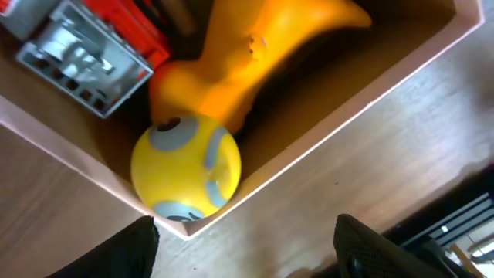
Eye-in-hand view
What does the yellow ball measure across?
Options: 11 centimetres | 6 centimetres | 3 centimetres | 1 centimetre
6 centimetres
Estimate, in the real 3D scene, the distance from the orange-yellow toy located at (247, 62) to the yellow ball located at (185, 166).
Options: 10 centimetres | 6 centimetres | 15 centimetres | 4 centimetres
6 centimetres
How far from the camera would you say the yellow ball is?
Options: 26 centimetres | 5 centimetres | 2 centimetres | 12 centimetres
12 centimetres
